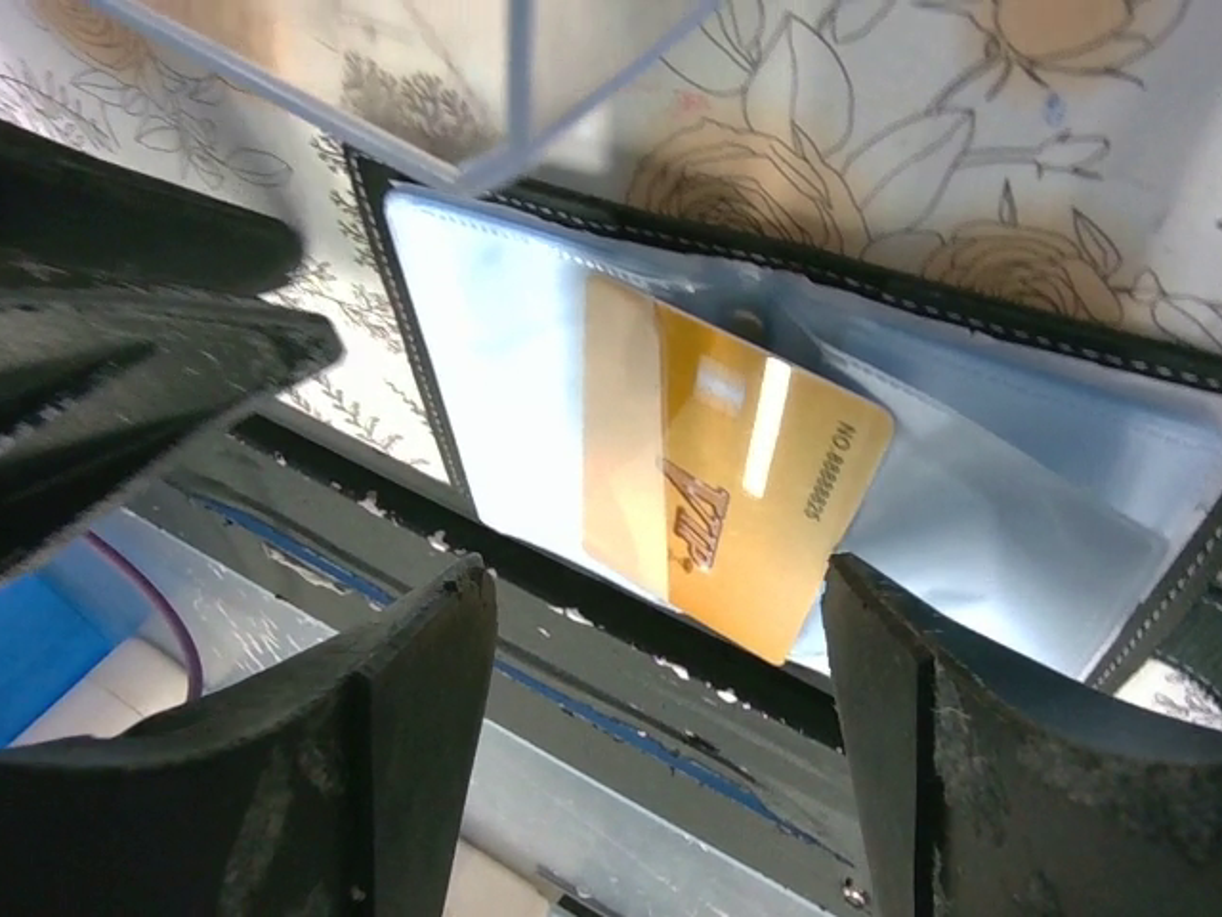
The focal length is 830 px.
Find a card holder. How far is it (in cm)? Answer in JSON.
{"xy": [1169, 430], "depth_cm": 11.0}
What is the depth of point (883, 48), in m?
0.100
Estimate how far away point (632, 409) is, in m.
0.152
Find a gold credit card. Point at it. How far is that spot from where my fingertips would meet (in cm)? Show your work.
Where the fingertips would meet: pixel (658, 570), depth ≈ 14.9 cm
Gold credit card: pixel (736, 447), depth ≈ 14.4 cm
Forward = object depth - fingertip depth = 14.4 - 14.9 = -0.5 cm
Right of the fingertips ≈ 1.4 cm
Down from the fingertips ≈ -2.2 cm
Distance = √(forward² + right² + down²) = √((-0.5)² + 1.4² + (-2.2)²) = 2.7 cm
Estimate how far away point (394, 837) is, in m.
0.093
